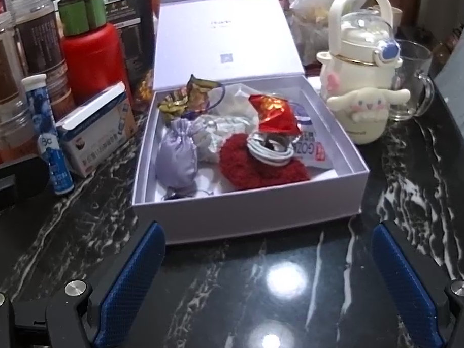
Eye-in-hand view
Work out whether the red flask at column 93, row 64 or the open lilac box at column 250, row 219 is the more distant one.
Probably the red flask.

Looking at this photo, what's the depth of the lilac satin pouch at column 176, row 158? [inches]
It's 12.6 inches away.

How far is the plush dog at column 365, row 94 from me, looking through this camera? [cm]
Roughly 34.0 centimeters from the viewpoint.

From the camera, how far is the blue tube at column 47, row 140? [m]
About 0.303 meters from the camera.

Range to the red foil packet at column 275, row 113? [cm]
Estimated at 33.4 centimeters.

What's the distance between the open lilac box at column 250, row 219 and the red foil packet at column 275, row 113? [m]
Just about 0.117 meters.

